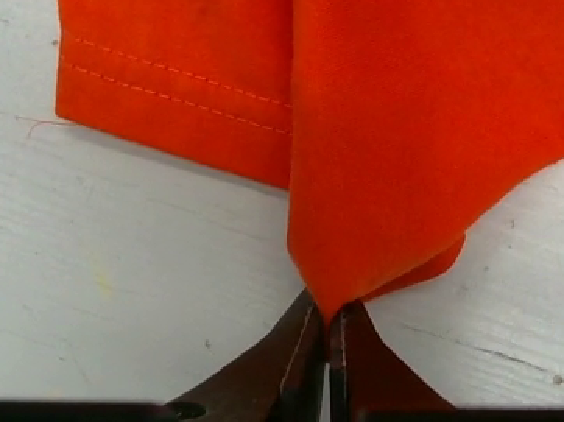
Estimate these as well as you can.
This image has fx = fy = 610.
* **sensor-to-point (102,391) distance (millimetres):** 170
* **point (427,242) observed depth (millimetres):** 135
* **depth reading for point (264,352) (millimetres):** 101
